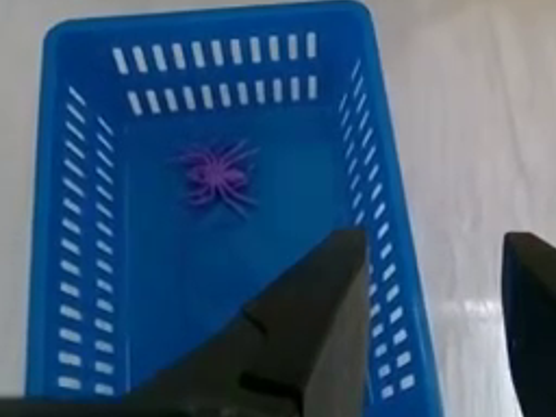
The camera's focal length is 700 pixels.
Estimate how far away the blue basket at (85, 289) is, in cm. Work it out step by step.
Actual size ≈ 11.5 cm
Edges: (32, 252), (409, 225)
Size in pixels = √((409 - 32)² + (252 - 225)²) = 378 px
Distance from the camera = focal length · actual size / size in pixels = 700 · 11.5 / 378 = 21.3 cm
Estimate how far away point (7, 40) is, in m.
0.305
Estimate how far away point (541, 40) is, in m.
0.329
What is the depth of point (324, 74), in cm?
28.2
